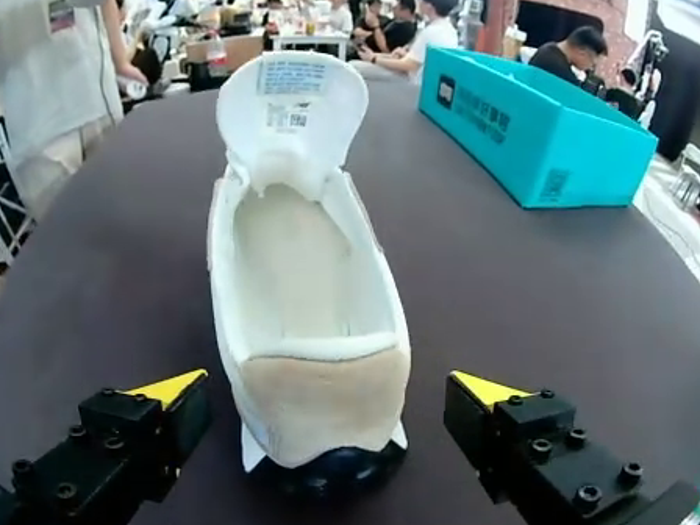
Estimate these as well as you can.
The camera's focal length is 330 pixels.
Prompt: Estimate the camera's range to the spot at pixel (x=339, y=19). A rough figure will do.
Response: 2385 mm

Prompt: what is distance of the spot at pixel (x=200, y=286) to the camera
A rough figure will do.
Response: 251 mm

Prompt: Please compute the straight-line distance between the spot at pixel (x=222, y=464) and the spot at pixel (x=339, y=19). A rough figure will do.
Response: 3212 mm

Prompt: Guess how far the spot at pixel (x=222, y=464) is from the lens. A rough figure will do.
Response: 156 mm

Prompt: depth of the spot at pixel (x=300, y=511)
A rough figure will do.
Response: 142 mm

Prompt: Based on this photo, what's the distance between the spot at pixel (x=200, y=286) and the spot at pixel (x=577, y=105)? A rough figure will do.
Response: 722 mm

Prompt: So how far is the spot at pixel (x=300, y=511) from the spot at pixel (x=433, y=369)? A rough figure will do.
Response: 127 mm

